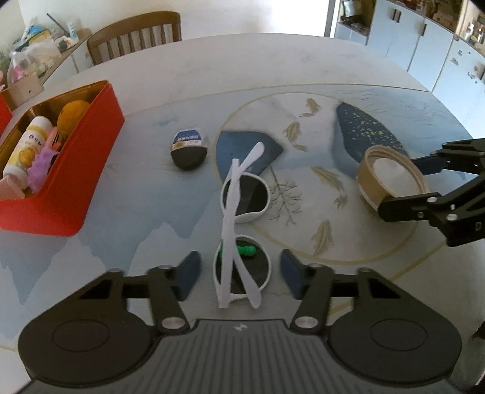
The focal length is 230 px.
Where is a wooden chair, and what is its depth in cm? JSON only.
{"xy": [135, 23], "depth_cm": 70.6}
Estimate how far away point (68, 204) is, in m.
0.160
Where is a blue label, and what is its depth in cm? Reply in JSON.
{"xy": [187, 136], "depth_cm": 21.6}
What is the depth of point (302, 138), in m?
0.238
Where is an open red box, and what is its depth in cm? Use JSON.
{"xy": [76, 170], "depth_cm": 17.0}
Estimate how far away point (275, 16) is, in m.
0.901
